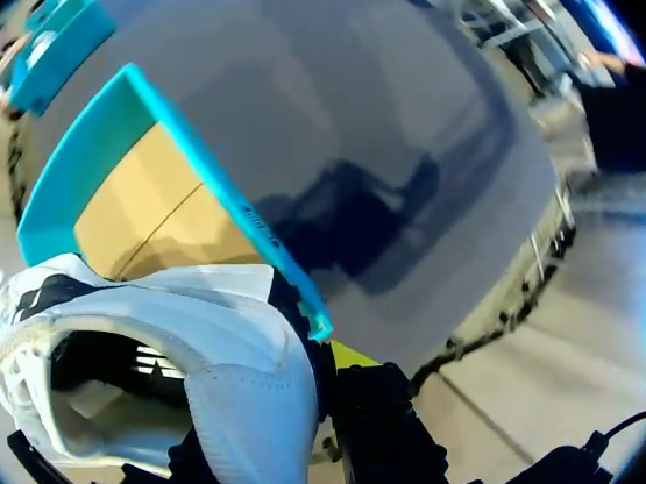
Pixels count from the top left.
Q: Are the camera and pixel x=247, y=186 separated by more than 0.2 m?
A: yep
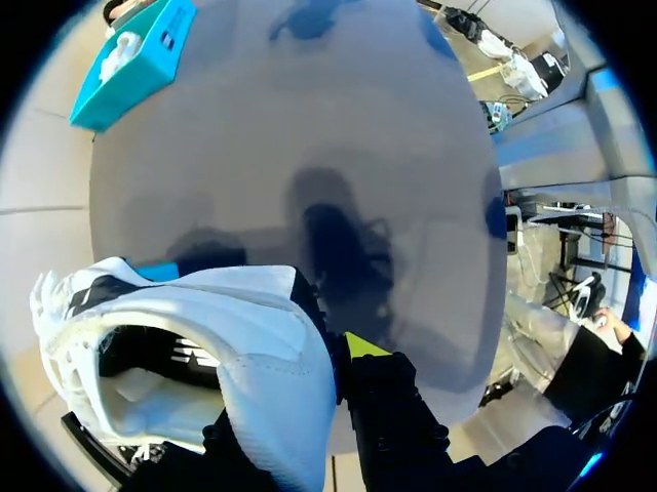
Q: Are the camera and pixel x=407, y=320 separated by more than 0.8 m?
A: nope
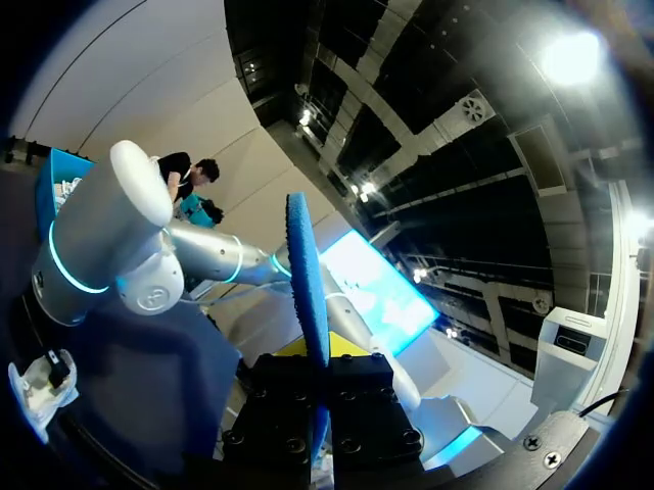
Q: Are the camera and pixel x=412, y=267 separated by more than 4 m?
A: yep
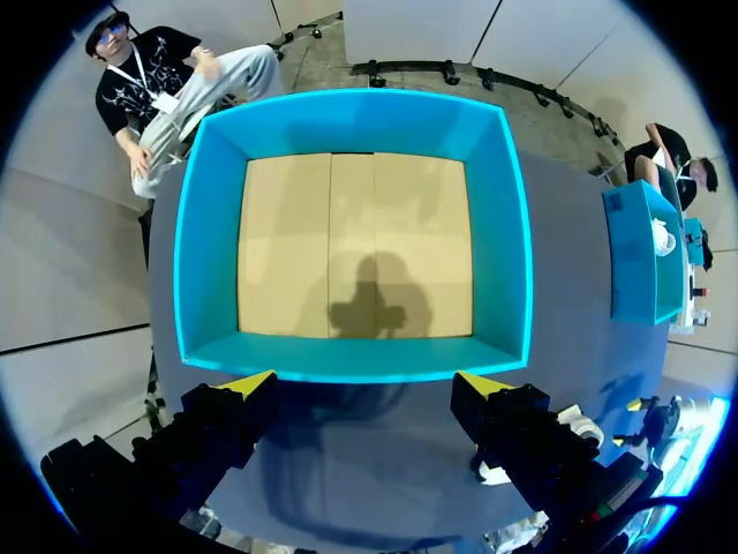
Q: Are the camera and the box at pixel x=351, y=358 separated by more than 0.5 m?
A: nope
